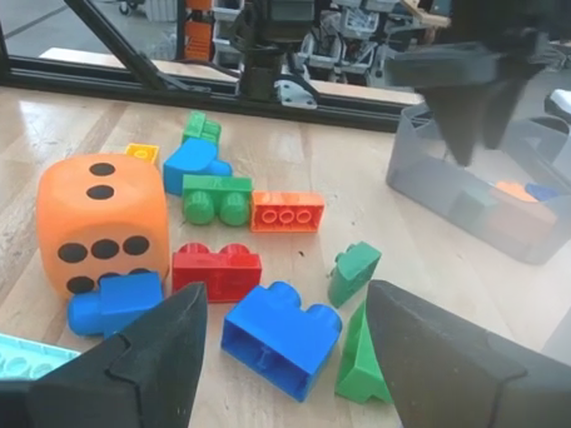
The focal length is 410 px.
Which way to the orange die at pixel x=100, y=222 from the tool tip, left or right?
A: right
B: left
B
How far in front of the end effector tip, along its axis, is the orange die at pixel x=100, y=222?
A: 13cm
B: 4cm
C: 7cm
A
